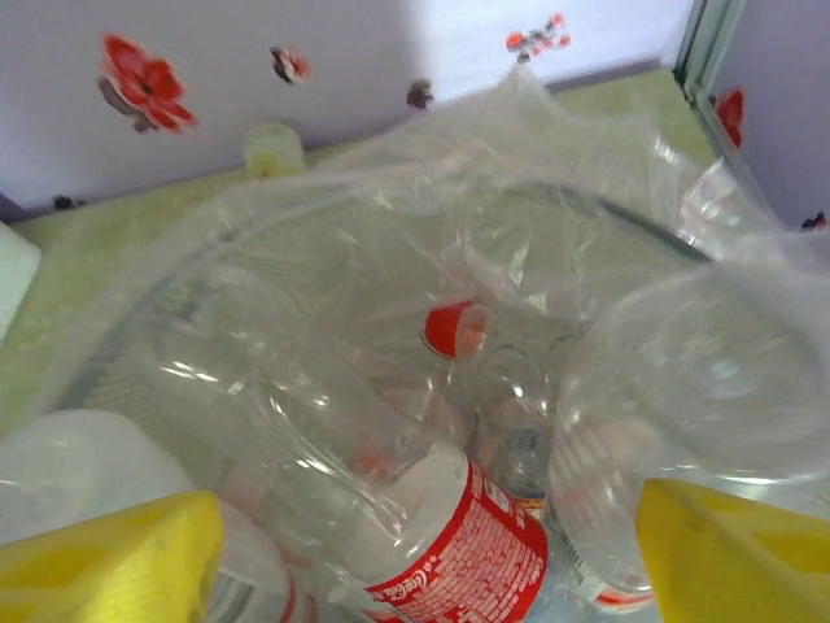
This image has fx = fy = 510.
Estimate how far the red-label bottle located at (457, 543) sits to the left or right of the gripper tips.
Answer: right 1.1 centimetres
How far forward along the gripper's axis does the red-label bottle located at (457, 543) sit relative to the gripper's fingertips?
A: 3.6 centimetres
B: 5.4 centimetres
Answer: B: 5.4 centimetres
Does the red cap located at (449, 330) lie on the left-hand or right-hand side of the gripper?
A: left
B: right
Answer: B: right
Please estimate how far the red cap located at (449, 330) lies ahead of the gripper tips along its pointing axis.
A: 3.0 centimetres
B: 13.7 centimetres
C: 29.3 centimetres
D: 6.4 centimetres
Answer: B: 13.7 centimetres
